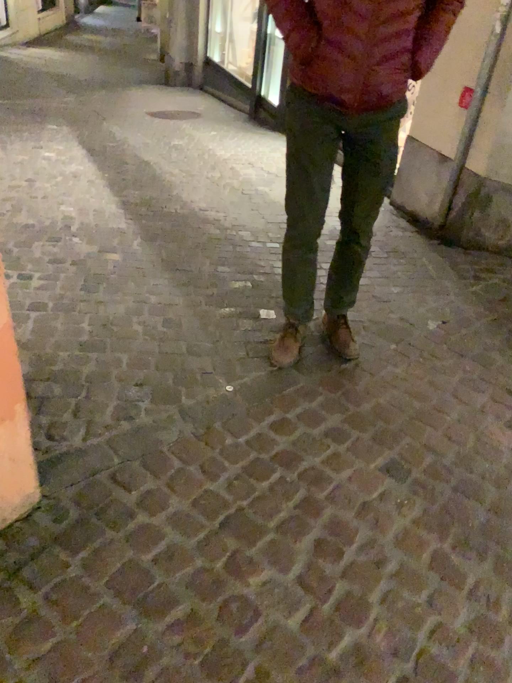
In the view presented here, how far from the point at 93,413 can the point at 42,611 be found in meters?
0.69

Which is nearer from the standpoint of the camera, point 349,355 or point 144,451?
point 144,451

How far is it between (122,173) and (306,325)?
289cm

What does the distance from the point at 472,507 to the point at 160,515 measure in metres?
0.93

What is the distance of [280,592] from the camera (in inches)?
53.7

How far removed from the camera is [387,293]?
9.43 feet

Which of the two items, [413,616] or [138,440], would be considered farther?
[138,440]

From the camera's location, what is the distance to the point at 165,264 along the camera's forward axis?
9.72 feet

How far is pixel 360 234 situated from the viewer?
2.12 meters

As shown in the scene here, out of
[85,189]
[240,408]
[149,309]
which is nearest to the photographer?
[240,408]

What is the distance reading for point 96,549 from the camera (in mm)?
1384

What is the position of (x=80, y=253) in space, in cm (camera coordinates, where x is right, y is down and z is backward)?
(-93, -43, -299)

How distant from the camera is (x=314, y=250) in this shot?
203 cm

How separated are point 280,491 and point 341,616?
1.31 feet

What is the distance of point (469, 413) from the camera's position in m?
2.08

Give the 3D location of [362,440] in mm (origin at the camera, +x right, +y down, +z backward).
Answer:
(363, 358, -1891)

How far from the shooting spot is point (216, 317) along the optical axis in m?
2.48

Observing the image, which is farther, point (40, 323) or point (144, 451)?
point (40, 323)

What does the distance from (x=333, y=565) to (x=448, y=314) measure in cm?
165

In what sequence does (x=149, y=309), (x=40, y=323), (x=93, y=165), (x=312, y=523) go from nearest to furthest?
(x=312, y=523), (x=40, y=323), (x=149, y=309), (x=93, y=165)

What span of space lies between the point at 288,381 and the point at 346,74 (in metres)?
1.06

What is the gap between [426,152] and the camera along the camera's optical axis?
3.89 m

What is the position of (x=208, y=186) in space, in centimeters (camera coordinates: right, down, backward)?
(-37, -117, -446)
